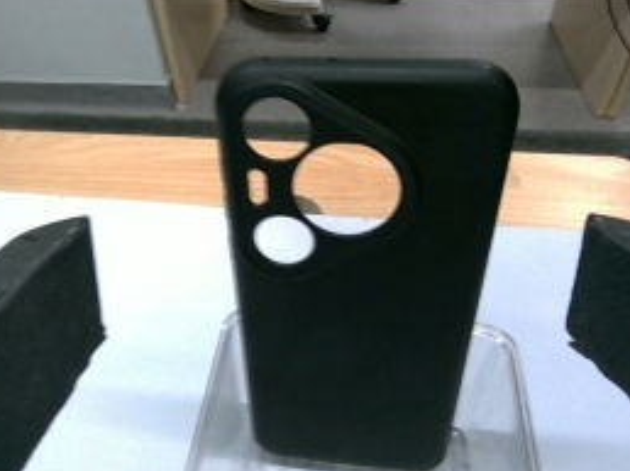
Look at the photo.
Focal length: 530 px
[request] the black phone case at <357, 316>, width
[centimeters]
[reply] About 7.3 cm across.
